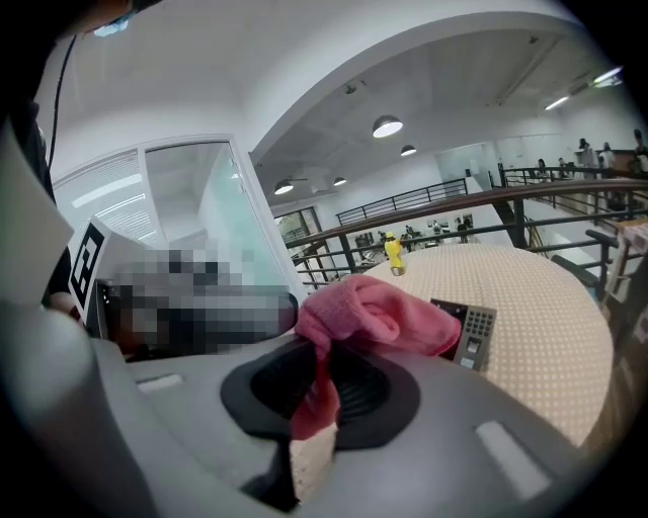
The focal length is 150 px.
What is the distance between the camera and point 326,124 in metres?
3.558

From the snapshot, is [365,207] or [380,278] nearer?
[380,278]

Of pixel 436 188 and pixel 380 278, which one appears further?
pixel 436 188

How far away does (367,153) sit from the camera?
206.64 inches

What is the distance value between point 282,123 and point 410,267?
5.969 feet

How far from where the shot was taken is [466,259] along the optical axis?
573 mm

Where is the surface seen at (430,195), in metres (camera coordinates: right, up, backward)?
(4.368, 2.468, -5.373)

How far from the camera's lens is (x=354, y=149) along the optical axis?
5196 millimetres

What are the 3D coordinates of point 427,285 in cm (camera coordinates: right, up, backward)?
(42.4, -12.7, -55.9)

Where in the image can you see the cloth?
[379,310]

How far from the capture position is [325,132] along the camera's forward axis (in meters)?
3.868

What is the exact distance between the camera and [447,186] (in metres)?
4.934

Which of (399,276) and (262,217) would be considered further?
(262,217)

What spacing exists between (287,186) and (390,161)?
4.263 m

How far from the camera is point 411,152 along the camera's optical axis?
4280 mm

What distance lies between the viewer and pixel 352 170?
5933mm

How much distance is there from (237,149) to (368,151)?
5368mm

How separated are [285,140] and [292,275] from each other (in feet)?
13.026
